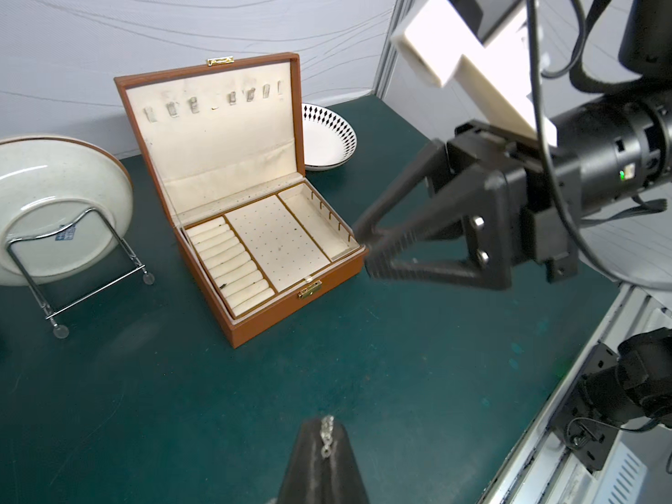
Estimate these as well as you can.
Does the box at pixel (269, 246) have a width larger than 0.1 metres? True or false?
True
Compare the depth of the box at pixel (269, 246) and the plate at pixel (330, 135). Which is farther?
The plate
